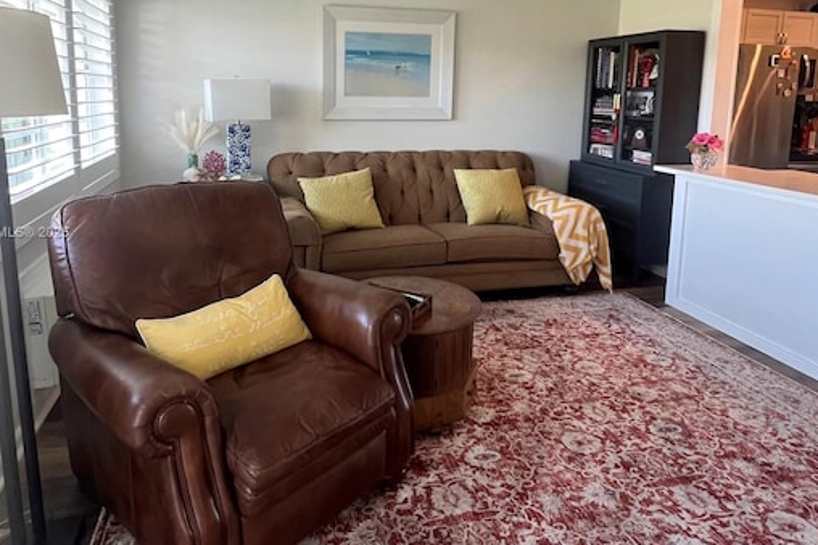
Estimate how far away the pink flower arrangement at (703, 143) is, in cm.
384.0
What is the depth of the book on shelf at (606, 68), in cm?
498.8
